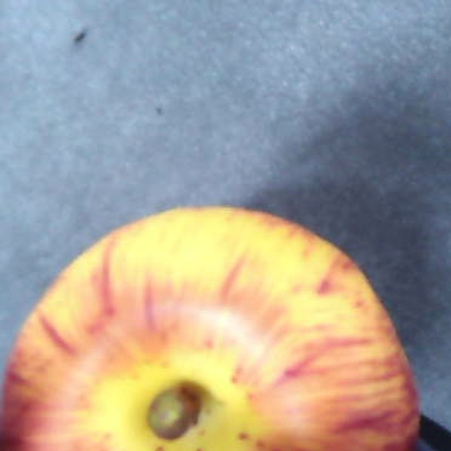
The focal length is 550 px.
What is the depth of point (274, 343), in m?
0.082
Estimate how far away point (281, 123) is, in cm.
13.7
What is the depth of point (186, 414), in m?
0.082
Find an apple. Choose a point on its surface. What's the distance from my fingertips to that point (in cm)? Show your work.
Where the fingertips would meet: pixel (212, 394), depth: about 13.4 cm
Apple: pixel (210, 381), depth: about 8.3 cm
Ahead = object depth - fingertip depth = 8.3 - 13.4 = -5.1 cm
Right of the fingertips: about 0.0 cm
Down from the fingertips: about -1.2 cm
Distance = sqrt(ahead^2 + right^2 + down^2) = sqrt((-5.1)^2 + 0.0^2 + (-1.2)^2) = 5.2 cm
